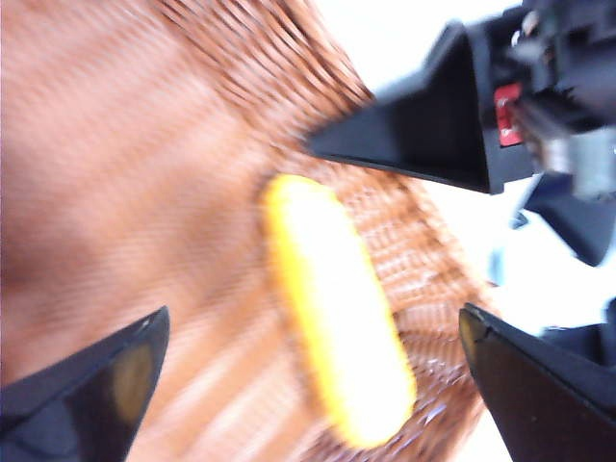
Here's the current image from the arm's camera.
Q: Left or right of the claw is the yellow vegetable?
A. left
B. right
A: B
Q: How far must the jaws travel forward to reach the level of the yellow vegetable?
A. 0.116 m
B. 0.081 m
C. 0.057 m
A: B
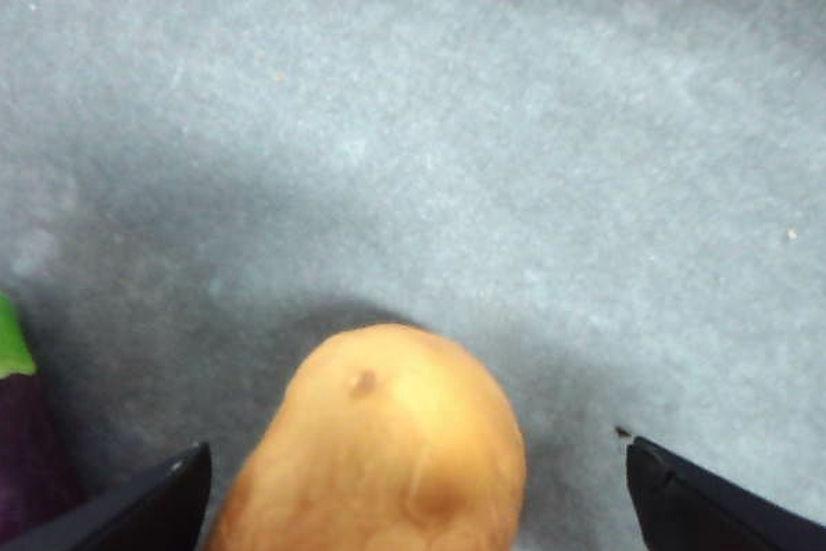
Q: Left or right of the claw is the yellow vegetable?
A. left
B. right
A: A
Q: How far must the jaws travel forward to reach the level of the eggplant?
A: 0.017 m
